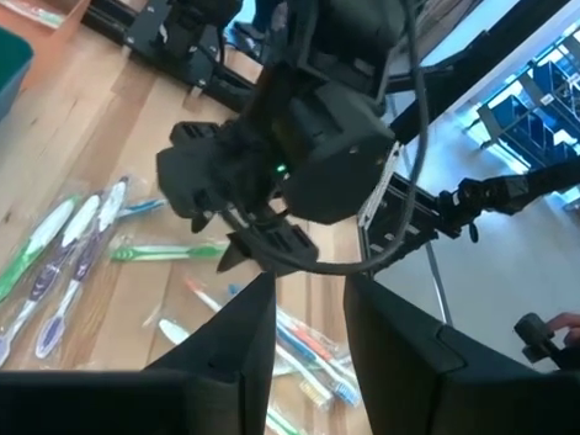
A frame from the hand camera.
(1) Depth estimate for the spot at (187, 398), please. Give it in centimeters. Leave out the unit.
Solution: 3.3
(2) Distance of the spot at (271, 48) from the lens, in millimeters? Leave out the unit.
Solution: 284
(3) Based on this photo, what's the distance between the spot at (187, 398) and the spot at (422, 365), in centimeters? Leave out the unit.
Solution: 4.2
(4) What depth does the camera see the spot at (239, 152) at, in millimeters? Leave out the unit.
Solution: 312
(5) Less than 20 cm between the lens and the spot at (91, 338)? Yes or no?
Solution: No
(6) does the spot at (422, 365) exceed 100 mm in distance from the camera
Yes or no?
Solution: No
